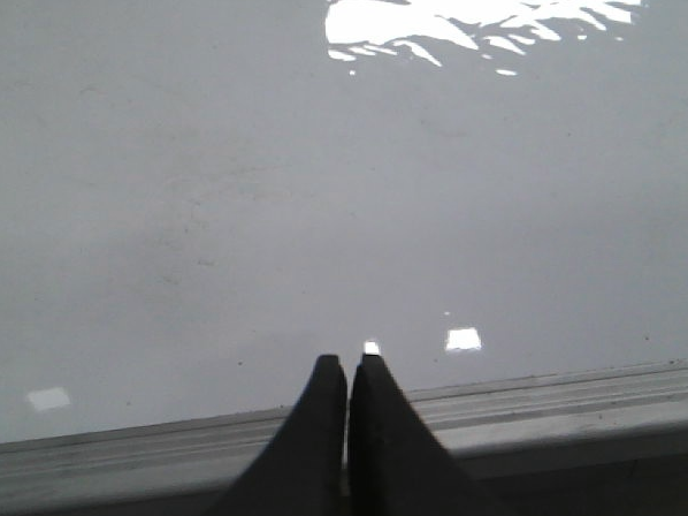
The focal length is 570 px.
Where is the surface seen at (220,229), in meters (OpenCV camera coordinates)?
(-0.049, -0.011, 0.223)

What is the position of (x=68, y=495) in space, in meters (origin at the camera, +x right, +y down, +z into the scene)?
(-0.088, 0.076, 0.187)

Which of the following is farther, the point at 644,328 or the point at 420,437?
the point at 644,328

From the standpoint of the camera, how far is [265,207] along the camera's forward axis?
22.4cm

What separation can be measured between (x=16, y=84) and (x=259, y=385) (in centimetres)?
16.0

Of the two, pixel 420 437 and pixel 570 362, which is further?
pixel 570 362

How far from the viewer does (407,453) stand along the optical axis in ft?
0.26

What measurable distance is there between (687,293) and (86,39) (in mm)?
256

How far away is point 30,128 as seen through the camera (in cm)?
23.1

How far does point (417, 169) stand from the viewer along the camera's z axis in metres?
0.22

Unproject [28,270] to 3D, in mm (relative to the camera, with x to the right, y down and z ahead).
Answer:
(-120, 4, 219)

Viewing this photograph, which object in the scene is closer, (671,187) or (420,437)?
(420,437)

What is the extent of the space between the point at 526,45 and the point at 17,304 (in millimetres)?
223

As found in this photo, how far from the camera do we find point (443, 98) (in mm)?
226

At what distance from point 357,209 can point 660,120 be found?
0.12 metres

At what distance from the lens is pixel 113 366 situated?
20.3 centimetres

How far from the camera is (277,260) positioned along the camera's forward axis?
220mm

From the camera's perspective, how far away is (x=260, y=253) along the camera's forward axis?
0.22 metres

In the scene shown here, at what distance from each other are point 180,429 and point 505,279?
0.13 m

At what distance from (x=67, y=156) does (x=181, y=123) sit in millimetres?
47

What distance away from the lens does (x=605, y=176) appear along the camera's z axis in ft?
0.72
